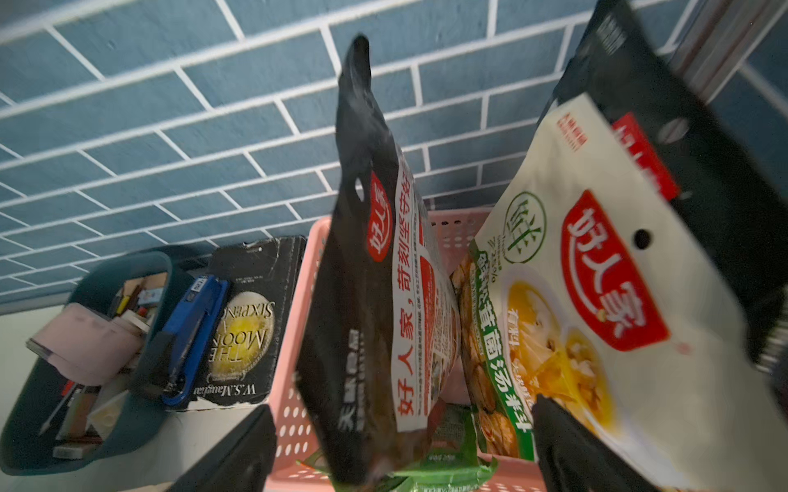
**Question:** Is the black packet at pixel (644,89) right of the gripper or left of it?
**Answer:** right

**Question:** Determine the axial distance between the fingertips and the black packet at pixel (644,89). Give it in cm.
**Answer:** 8.6 centimetres

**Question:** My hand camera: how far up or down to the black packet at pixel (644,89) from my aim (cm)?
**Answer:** up by 9.5 centimetres

